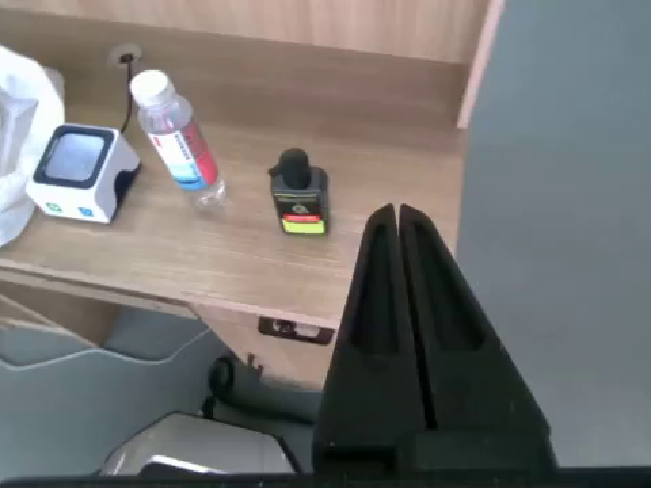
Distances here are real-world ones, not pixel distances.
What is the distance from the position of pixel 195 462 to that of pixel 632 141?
1693 millimetres

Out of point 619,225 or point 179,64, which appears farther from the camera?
point 619,225

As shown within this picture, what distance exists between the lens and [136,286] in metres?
0.566

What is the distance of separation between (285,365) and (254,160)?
0.483 metres

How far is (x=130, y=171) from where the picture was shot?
633mm

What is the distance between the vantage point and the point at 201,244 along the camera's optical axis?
58.8 cm

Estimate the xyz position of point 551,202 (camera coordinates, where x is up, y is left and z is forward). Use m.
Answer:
(0.138, -0.750, 1.413)

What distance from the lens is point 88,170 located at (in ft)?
1.893

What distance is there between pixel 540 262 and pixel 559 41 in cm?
103.2

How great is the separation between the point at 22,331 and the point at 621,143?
201.6 cm

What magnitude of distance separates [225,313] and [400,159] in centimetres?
33.7

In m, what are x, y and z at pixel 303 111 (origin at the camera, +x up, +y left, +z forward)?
(0.205, 0.033, 0.688)

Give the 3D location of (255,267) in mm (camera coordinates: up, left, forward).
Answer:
(-30, 87, 569)

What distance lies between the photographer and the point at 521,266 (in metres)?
1.321

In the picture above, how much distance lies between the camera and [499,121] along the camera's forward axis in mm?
1575

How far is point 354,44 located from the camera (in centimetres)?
73.8

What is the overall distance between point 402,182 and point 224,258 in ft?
0.860

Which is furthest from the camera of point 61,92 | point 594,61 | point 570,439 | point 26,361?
point 594,61

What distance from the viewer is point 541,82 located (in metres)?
1.650

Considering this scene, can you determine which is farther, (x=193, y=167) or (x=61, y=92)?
(x=61, y=92)

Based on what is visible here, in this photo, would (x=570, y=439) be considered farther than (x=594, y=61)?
No

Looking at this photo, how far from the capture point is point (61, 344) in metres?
1.275

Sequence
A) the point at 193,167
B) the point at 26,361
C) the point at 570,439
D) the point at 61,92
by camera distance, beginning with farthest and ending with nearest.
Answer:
the point at 26,361
the point at 570,439
the point at 61,92
the point at 193,167
